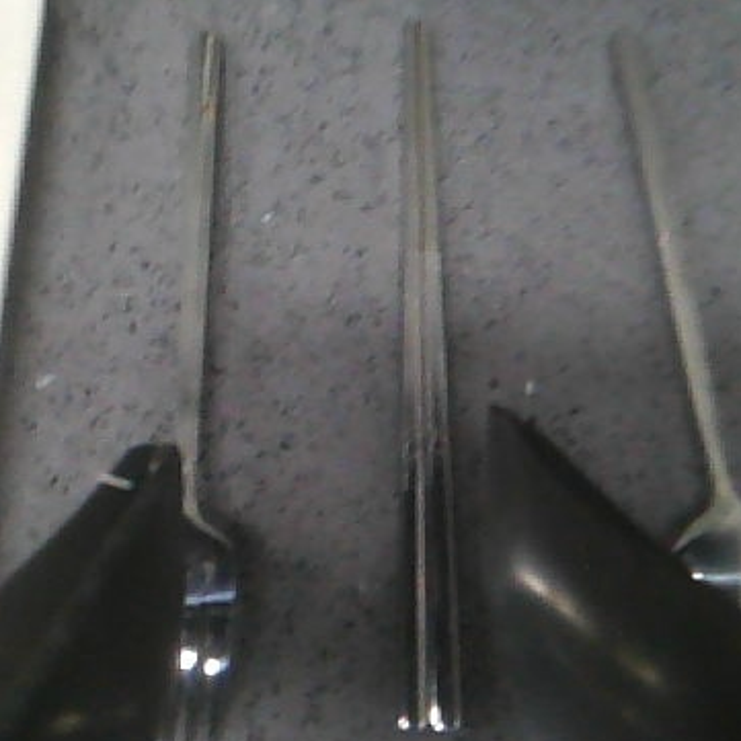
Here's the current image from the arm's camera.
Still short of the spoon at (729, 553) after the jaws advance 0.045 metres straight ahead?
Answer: yes
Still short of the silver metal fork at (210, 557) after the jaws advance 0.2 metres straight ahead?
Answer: no
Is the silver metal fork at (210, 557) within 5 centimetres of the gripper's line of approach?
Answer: no
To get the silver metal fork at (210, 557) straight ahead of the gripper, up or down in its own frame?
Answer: down
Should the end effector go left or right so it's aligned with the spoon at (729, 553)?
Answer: right
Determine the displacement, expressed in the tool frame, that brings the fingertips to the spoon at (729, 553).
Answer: 0.095 metres right, 0.087 metres down and 0.106 metres forward
